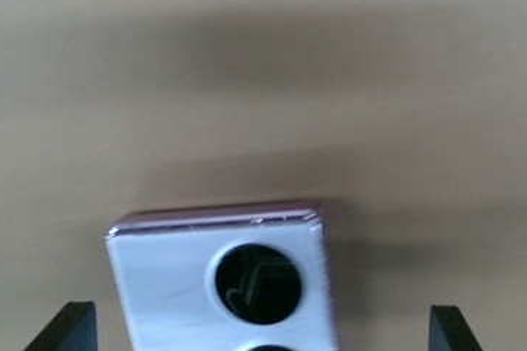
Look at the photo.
Measured from the fingertips, the lilac phone at (227, 313) is 0.033 metres away.
